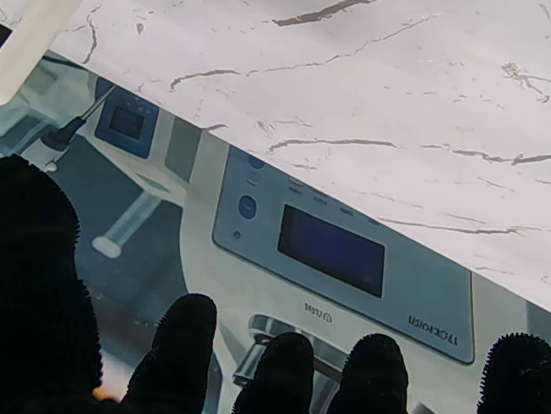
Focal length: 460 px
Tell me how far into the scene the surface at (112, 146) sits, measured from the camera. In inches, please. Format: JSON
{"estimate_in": 23.8}
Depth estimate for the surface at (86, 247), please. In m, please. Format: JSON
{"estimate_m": 0.547}
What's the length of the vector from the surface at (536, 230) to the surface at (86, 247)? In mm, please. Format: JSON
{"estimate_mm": 475}
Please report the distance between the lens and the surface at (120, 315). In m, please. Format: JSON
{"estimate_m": 0.516}
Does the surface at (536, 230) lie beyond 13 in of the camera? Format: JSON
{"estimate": false}
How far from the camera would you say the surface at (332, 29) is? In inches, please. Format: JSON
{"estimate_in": 7.3}
